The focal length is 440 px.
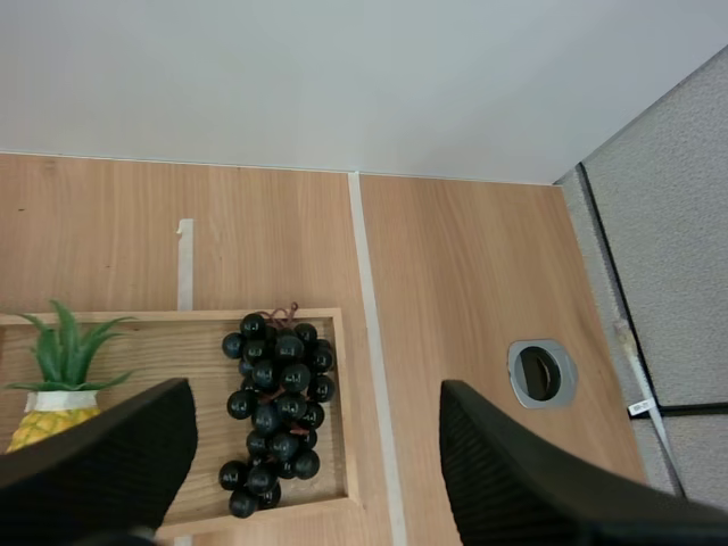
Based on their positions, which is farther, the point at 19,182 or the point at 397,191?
the point at 397,191

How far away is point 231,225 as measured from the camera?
16.15 inches

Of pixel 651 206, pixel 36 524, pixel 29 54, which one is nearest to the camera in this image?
pixel 36 524

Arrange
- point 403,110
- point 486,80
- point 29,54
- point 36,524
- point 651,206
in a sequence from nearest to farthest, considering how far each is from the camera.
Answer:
point 36,524 → point 29,54 → point 486,80 → point 403,110 → point 651,206

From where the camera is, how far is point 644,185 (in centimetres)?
43.5

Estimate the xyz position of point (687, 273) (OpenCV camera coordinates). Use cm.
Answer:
(29.2, -0.4, 39.7)

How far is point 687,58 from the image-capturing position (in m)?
0.362

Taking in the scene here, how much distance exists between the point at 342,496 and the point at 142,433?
0.959 feet

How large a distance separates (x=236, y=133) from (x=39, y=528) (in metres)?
0.368

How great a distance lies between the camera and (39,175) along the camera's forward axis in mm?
377

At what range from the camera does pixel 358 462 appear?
0.370 meters

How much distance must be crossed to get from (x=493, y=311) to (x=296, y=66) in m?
0.296

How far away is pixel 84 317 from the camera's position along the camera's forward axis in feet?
1.071

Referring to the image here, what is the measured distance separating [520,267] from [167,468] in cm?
44.4

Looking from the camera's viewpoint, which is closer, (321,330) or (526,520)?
(526,520)

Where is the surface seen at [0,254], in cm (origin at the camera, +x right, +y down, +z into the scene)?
(-29.2, -1.9, 34.8)

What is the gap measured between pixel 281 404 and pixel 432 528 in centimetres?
17.8

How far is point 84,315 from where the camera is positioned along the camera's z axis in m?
0.327

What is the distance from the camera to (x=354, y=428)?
0.379m

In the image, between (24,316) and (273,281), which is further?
(273,281)

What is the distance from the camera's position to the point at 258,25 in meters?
0.284

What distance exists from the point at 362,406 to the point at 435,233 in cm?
19.6

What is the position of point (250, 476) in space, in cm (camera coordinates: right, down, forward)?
(-8.1, 13.9, 30.6)
